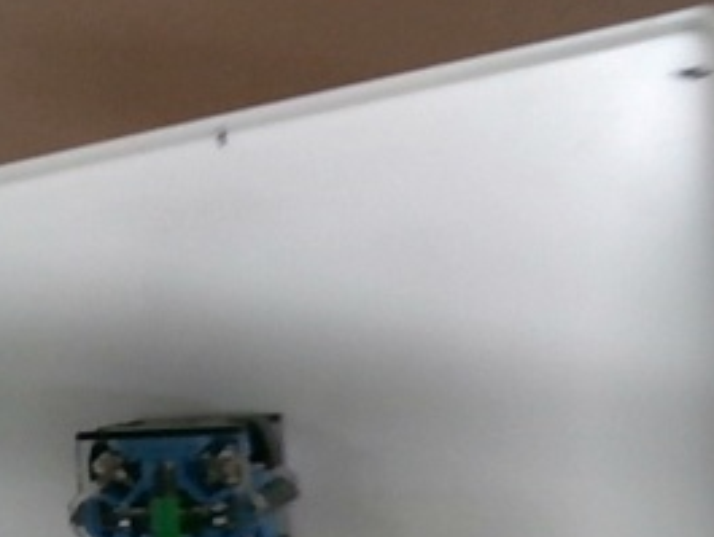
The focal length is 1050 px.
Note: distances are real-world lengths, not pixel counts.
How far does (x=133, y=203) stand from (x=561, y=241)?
81 millimetres

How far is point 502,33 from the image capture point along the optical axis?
408mm

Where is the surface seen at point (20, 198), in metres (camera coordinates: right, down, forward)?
(-0.066, -0.014, 0.203)

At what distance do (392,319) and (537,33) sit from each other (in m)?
0.239

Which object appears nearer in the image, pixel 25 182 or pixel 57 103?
pixel 25 182

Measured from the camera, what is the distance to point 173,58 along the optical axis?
1.412 feet

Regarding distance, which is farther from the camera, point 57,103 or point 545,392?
point 57,103

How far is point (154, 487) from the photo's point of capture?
0.193 metres

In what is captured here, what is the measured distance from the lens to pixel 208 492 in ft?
0.628

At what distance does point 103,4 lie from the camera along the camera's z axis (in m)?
0.435

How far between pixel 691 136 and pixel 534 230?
3.2 cm

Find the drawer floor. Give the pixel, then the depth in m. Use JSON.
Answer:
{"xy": [513, 449], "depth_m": 0.199}

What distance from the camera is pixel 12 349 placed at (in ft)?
0.690

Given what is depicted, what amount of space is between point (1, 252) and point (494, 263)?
97 millimetres

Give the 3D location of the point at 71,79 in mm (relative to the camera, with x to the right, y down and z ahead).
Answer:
(-121, -79, 438)

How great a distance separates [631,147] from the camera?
0.190 meters

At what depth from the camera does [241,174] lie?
0.639 feet
